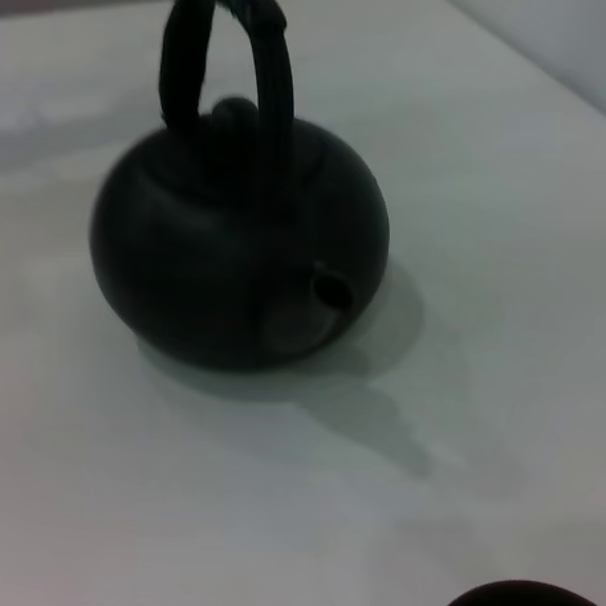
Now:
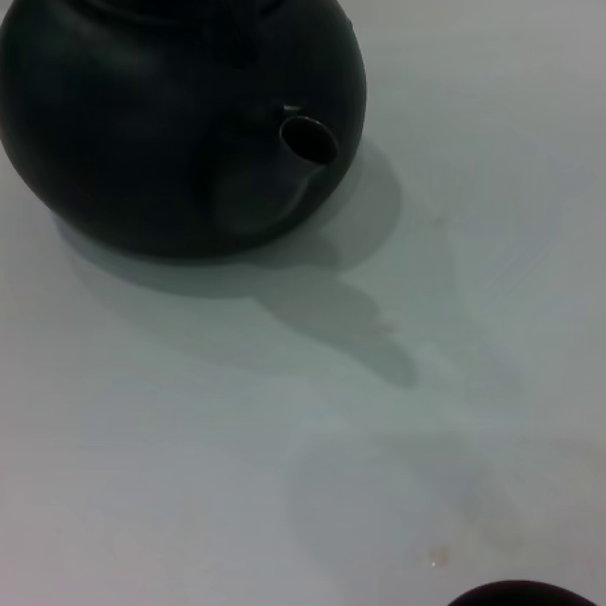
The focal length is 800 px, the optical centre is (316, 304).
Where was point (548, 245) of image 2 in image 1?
[551, 353]
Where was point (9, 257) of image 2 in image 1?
[97, 369]
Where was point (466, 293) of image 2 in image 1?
[477, 397]
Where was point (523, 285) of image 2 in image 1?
[527, 390]
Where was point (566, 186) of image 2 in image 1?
[569, 299]
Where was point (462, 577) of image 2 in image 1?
out of view
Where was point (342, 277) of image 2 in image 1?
[372, 383]
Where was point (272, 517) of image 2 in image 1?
[310, 592]
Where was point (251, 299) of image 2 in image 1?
[294, 403]
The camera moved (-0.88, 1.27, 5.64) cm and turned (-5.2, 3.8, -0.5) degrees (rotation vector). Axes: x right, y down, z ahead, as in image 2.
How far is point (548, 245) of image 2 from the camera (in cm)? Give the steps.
In image 1: (551, 353)
Lens distortion: small
With the camera's turn undone = (551, 353) rotated by (5.2, -3.8, 0.5) degrees = (494, 282)
Parallax in x = 494 − 548 = -54 px
Pixels from centre = 494 − 316 = 178 px
Depth = (focal length × move right − pixels from centre × move ahead) ÷ parallax = (800 × (-0.88) − 178 × 5.64) ÷ (-54) = (-704 − 1003.92) ÷ (-54) = -1707.92 ÷ (-54) = 31.6 cm
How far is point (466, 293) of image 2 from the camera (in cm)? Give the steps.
In image 1: (477, 397)
Lens distortion: small
With the camera's turn undone = (477, 397) rotated by (5.2, -3.8, 0.5) degrees = (421, 324)
Parallax in x = 421 − 466 = -45 px
Pixels from centre = 421 − 316 = 105 px
Depth = (focal length × move right − pixels from centre × move ahead) ÷ parallax = (800 × (-0.88) − 105 × 5.64) ÷ (-45) = (-704 − 592.2) ÷ (-45) = -1296.2 ÷ (-45) = 28.8 cm
